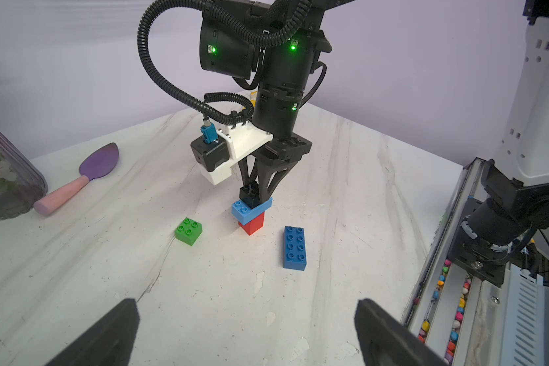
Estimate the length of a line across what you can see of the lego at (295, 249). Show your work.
Actual size ≈ 6.7 cm
Edge pixels: (295, 227), (295, 269)
Size in the image = 269 - 227 = 42 px
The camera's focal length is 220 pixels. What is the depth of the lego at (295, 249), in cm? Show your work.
Distance from the camera = focal length * actual size / size in the image = 220 * 6.7 / 42 = 35.1 cm
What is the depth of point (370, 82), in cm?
71.3
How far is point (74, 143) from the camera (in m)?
0.553
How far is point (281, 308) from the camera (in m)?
0.306
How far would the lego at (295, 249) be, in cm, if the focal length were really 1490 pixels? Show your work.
Distance from the camera = focal length * actual size / size in the image = 1490 * 6.7 / 42 = 237.7 cm
